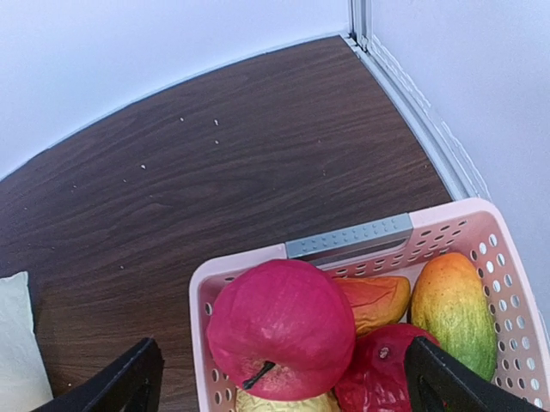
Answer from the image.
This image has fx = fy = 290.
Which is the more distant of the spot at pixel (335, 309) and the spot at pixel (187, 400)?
The spot at pixel (187, 400) is the farther one.
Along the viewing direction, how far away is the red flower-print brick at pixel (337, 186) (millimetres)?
I'd need a view that shows the red flower-print brick, and this one doesn't.
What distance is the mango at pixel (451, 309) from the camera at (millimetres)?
The camera is 148 millimeters from the mango at pixel (451, 309).
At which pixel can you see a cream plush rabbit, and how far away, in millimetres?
I don't see the cream plush rabbit anywhere in the frame.
